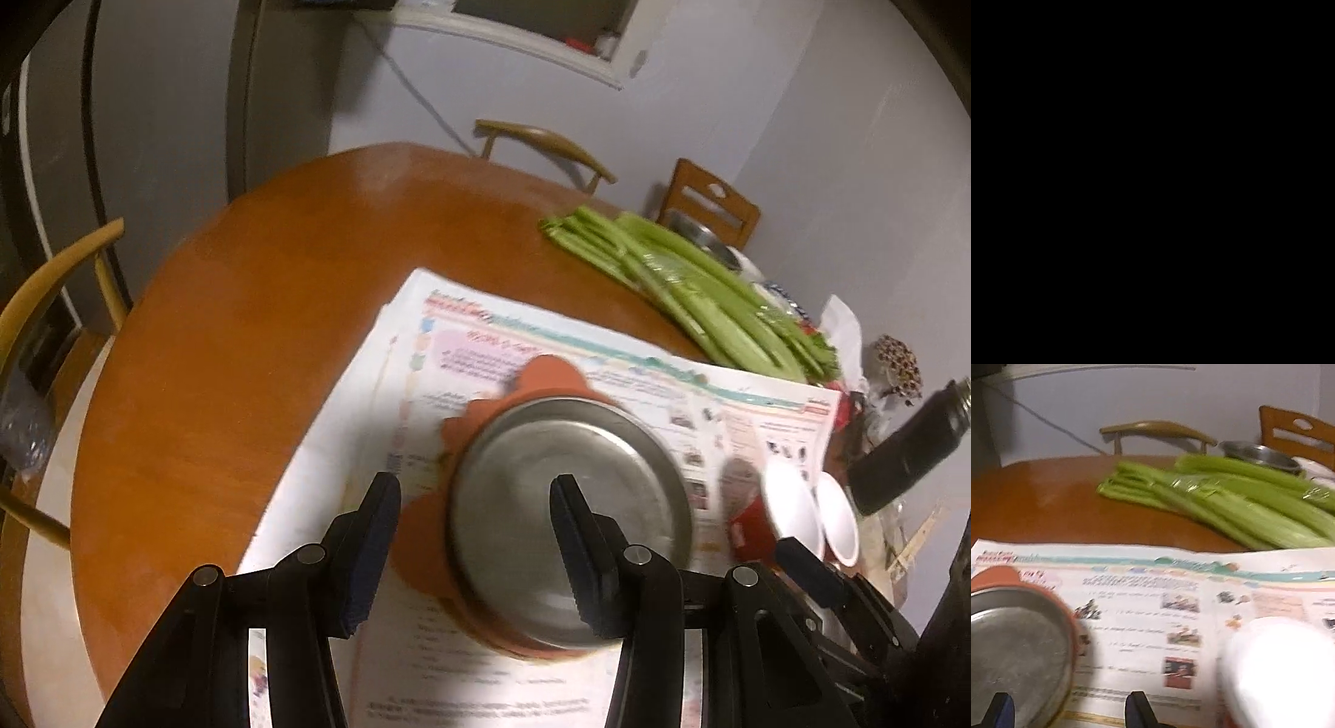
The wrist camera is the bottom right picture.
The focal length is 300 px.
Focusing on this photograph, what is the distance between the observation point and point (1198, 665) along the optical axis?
0.216 metres

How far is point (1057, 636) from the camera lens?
7.27 inches

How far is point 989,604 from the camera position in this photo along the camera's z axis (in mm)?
207

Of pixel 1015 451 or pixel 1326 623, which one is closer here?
pixel 1326 623

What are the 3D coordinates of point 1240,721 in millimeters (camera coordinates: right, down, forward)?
(49, 81, 127)

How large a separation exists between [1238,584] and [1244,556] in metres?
0.046

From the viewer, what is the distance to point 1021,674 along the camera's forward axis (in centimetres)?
16.5

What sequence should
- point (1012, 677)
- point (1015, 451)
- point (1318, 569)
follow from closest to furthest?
point (1012, 677), point (1318, 569), point (1015, 451)

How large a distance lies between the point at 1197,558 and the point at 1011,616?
0.681 ft

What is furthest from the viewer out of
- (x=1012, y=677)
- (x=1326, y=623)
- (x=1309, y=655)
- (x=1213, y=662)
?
(x=1326, y=623)

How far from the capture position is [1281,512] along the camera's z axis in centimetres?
35.2

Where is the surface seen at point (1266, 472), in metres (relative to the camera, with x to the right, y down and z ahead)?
(0.181, -0.121, 0.445)

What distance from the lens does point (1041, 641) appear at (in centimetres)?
18.5

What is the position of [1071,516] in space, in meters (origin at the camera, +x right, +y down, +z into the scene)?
(-0.113, -0.043, 0.416)

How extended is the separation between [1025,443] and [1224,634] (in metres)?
1.345

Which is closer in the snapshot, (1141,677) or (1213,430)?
(1141,677)

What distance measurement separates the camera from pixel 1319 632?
0.190 meters

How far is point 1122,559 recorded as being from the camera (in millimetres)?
328

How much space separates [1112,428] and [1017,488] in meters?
0.846

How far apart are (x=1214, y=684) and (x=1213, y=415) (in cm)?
130.6

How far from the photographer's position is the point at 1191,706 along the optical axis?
186mm

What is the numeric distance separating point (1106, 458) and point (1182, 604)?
50.0 cm
